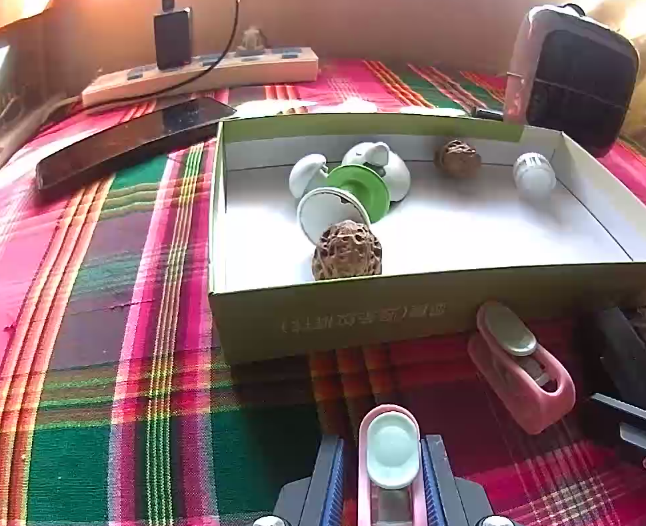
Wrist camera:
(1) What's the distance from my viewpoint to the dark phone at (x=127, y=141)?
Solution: roughly 27.1 cm
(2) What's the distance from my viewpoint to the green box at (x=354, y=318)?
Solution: roughly 13.5 cm
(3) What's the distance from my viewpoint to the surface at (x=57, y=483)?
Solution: roughly 10.5 cm
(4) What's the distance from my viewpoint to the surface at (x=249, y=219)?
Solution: roughly 20.7 cm
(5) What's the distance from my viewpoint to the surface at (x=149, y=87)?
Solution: roughly 37.6 cm
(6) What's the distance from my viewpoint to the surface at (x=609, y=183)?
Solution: roughly 21.9 cm
